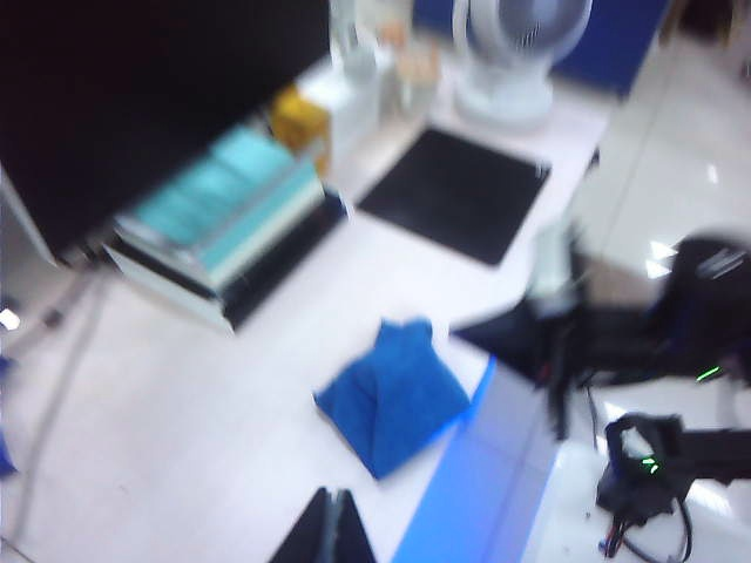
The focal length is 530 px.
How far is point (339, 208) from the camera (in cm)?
88.1
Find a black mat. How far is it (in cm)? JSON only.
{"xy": [453, 194], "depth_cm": 95.8}
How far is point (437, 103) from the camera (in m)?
1.151
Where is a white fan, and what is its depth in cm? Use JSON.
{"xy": [505, 58], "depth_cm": 98.5}
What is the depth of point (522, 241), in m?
0.898
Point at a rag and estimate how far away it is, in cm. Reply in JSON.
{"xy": [393, 400], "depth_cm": 62.4}
